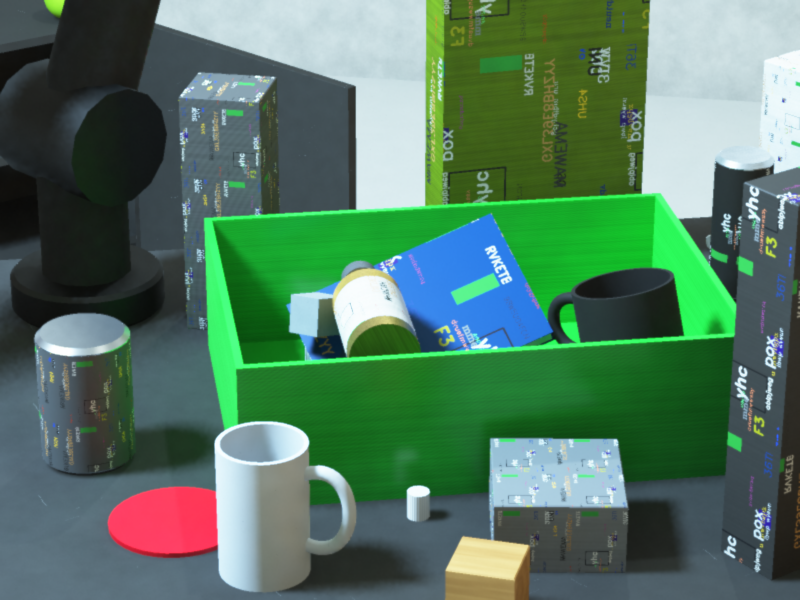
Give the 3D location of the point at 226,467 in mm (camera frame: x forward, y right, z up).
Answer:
(1742, -123, -118)

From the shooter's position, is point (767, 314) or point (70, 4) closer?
point (767, 314)

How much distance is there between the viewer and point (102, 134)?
6.929 feet

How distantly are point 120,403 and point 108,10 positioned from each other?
15.05 inches

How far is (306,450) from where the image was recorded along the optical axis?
1753mm

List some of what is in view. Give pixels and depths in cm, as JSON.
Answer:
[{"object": "can", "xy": [85, 393], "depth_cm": 190.0}, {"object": "box", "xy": [224, 164], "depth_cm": 211.5}]

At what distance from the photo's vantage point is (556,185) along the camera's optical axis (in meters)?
2.263

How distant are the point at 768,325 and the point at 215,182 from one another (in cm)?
59.0

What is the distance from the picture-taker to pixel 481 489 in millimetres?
1908

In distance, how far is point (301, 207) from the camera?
319.4 centimetres

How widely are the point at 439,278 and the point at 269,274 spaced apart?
174 millimetres

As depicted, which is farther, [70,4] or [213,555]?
[70,4]

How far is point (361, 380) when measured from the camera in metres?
1.854

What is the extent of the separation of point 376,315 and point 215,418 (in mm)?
204

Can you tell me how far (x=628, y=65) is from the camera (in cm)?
223.5

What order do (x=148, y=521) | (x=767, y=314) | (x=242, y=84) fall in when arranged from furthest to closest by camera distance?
(x=242, y=84)
(x=148, y=521)
(x=767, y=314)

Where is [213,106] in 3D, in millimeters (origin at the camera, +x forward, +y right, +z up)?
(2095, -158, 164)

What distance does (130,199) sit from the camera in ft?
7.076
